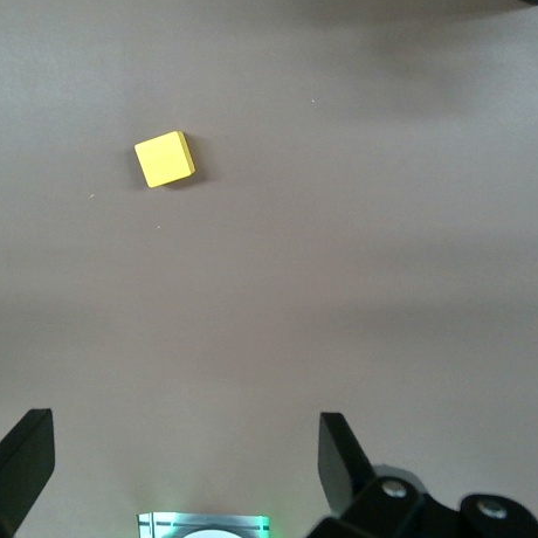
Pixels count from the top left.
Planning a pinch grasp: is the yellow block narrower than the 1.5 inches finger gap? No
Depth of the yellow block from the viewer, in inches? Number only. 19.4
